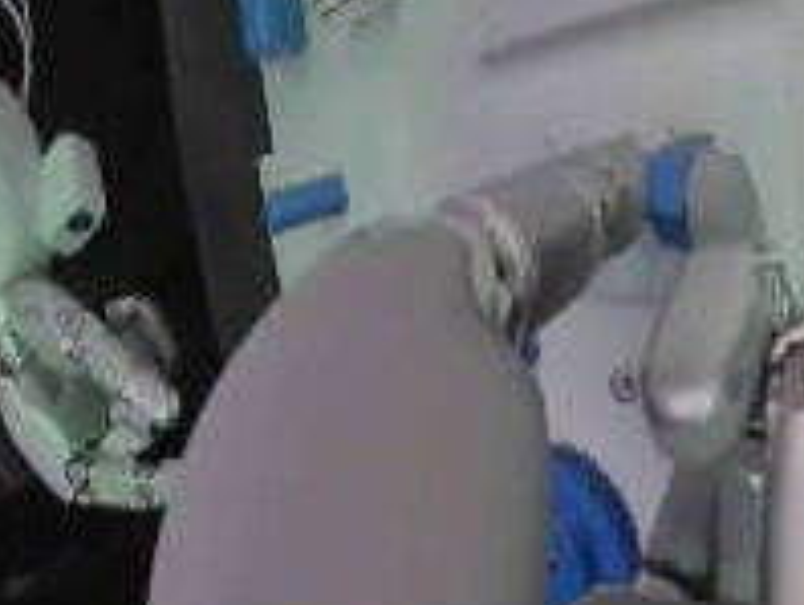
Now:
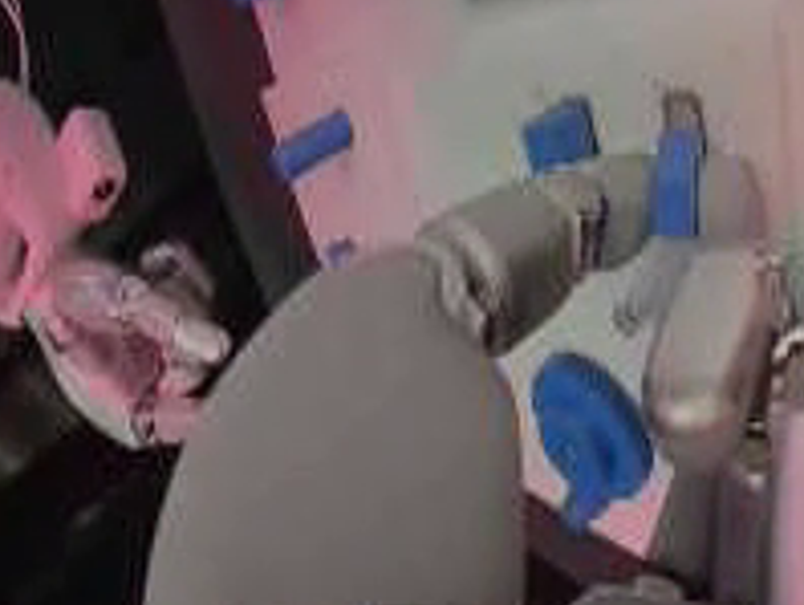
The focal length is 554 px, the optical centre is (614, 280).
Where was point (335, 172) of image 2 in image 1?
[323, 233]
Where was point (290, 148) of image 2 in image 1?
[282, 202]
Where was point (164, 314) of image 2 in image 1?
[119, 361]
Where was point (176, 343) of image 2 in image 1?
[127, 396]
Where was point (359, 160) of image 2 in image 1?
[349, 227]
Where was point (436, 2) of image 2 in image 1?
[450, 59]
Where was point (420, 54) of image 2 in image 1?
[427, 114]
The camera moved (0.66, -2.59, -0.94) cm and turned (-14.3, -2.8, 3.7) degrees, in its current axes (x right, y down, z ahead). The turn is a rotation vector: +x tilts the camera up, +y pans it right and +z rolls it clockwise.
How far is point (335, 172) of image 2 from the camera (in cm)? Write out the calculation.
In image 1: (323, 233)
Lens distortion: too large to triangulate
Depth: about 26.0 cm
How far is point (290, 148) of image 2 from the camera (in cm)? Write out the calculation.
In image 1: (282, 202)
Lens distortion: too large to triangulate
Depth: about 21.1 cm
